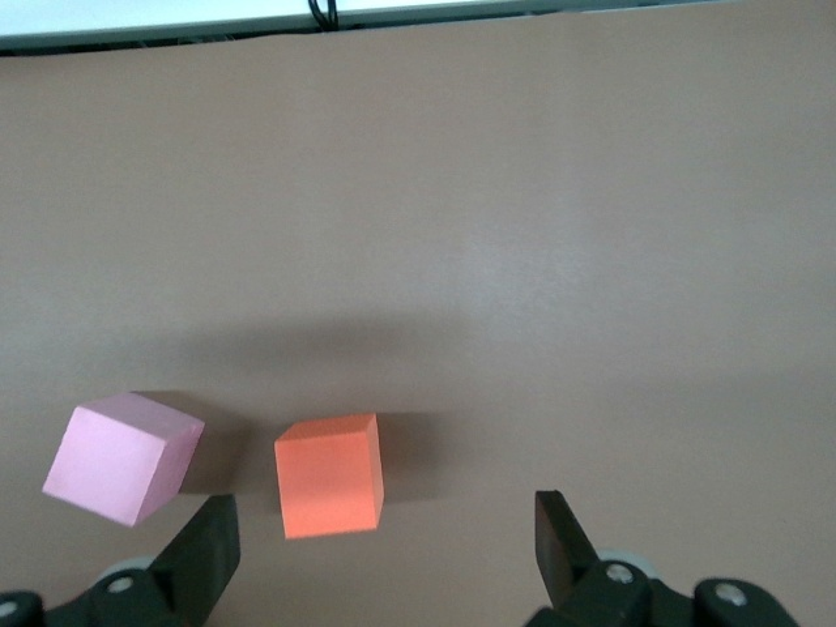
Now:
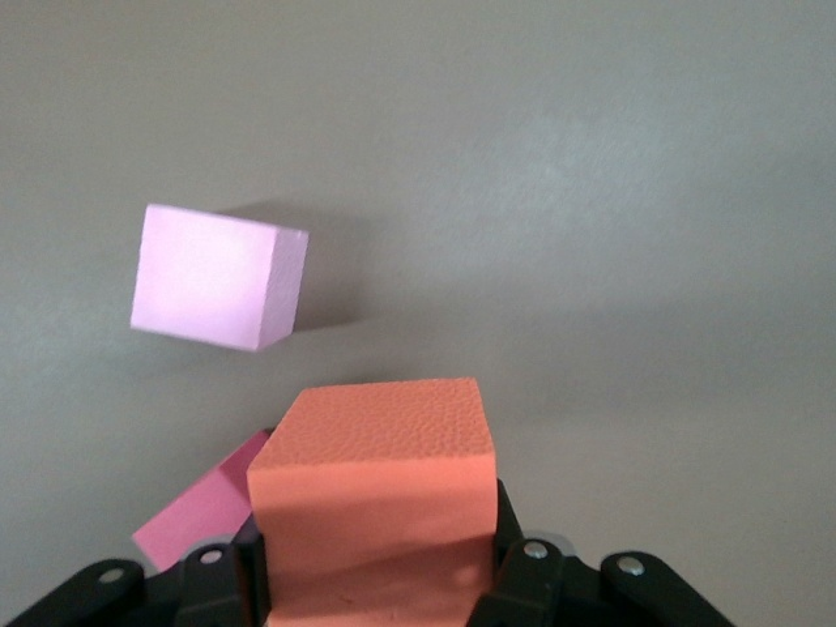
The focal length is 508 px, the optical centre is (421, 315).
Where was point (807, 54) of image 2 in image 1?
[585, 363]
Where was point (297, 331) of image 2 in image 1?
[181, 493]
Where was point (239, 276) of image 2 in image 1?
[132, 470]
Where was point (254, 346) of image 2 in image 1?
[132, 522]
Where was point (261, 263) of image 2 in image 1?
[150, 464]
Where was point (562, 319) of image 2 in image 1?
[384, 521]
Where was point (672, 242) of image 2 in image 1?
[474, 478]
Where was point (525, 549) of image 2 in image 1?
on the gripper
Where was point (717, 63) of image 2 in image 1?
[523, 356]
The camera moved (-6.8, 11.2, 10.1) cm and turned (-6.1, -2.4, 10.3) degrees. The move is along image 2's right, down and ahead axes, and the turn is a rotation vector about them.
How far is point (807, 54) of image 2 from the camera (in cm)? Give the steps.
In image 1: (585, 363)
Lens distortion: small
With the camera's turn undone = (585, 363) rotated by (6.1, 2.4, -10.3) degrees = (610, 277)
Disparity in y = 277 − 54 = 223 px
Pixels from centre = 277 − 315 = -38 px
Depth = (focal length × move down − pixels from centre × move ahead) ÷ disparity = (508 × 11.2 − (-38) × 10.1) ÷ 223 = (5689.6 − (-383.8)) ÷ 223 = 6073.4 ÷ 223 = 27.2 cm
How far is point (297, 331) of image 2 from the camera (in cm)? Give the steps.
In image 1: (181, 493)
Lens distortion: small
With the camera's turn undone = (181, 493) rotated by (6.1, 2.4, -10.3) degrees = (243, 468)
Disparity in y = 468 − 331 = 137 px
Pixels from centre = 468 − 315 = 153 px
Depth = (focal length × move down − pixels from centre × move ahead) ÷ disparity = (508 × 11.2 − 153 × 10.1) ÷ 137 = (5689.6 − 1545.3) ÷ 137 = 4144.3 ÷ 137 = 30.3 cm
